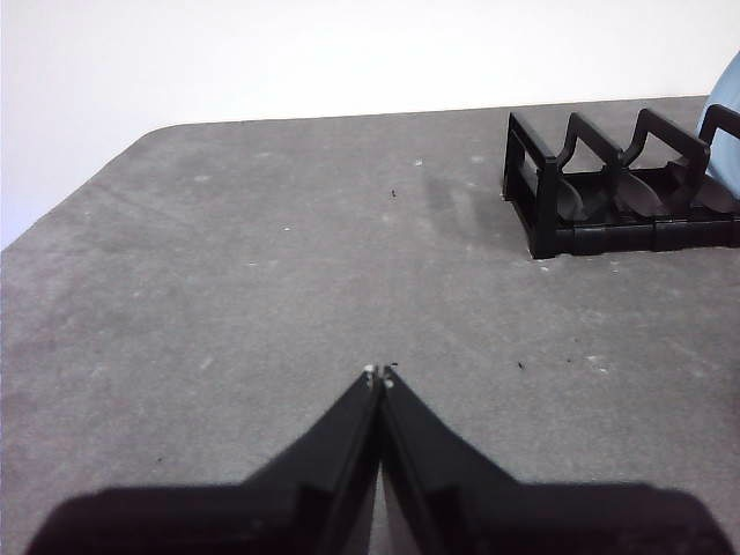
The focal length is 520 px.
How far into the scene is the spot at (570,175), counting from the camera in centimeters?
47.7 centimeters

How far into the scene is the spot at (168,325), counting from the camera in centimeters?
35.1 centimeters

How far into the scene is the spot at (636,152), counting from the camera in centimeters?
45.9 centimeters

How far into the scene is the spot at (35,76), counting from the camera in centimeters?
70.5 centimeters

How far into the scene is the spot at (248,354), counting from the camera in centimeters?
32.1 centimeters

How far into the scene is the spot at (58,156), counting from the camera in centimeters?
76.2 centimeters

